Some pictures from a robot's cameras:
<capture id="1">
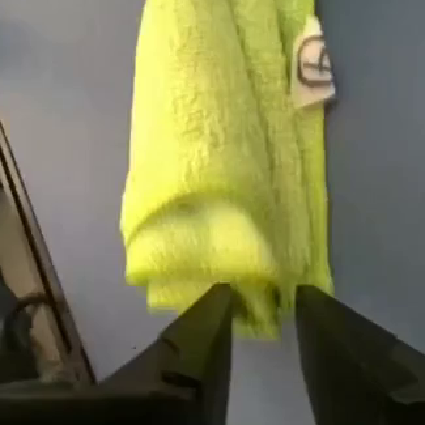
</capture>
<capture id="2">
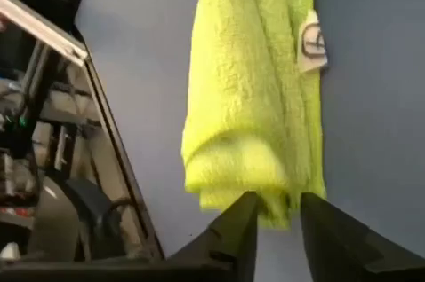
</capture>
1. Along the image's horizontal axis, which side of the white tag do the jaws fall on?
Left.
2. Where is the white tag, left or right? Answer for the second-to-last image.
Right.
